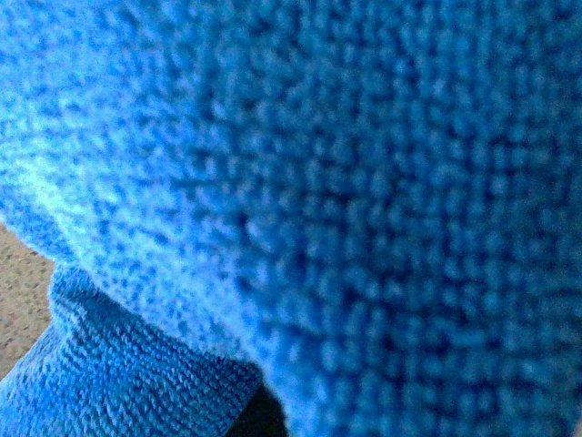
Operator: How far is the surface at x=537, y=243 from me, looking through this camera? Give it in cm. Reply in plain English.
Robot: Along the camera's viewing axis, the surface at x=537, y=243 is 6.8 centimetres out.
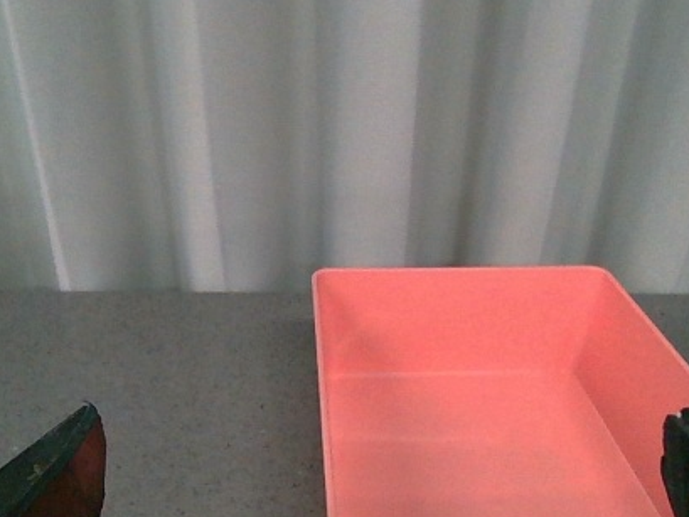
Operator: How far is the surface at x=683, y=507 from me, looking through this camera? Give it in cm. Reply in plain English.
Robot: Along the camera's viewing axis, the surface at x=683, y=507 is 9.5 centimetres out.
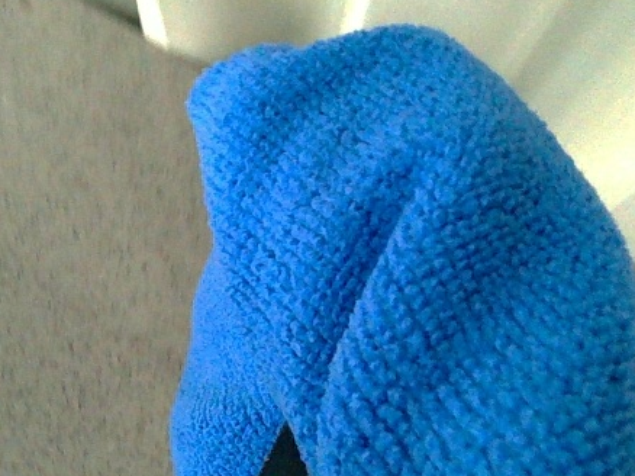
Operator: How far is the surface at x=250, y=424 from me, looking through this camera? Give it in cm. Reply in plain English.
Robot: Along the camera's viewing axis, the surface at x=250, y=424 is 10.0 centimetres out.
